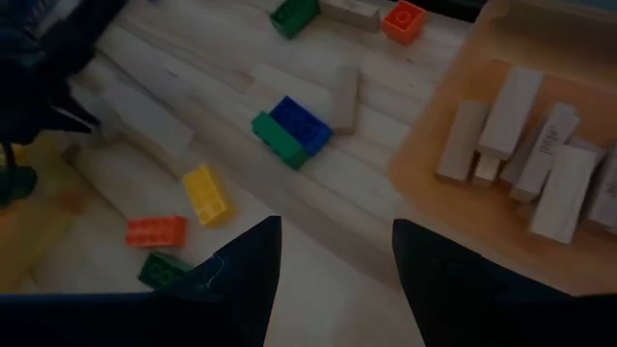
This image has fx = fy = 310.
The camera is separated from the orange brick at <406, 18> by 0.325 m.
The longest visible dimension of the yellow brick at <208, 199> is 0.067 m.
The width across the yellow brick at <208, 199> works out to 0.036 m.
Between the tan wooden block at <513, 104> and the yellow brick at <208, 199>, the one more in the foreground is the tan wooden block.
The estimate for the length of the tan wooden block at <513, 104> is 0.077 m.
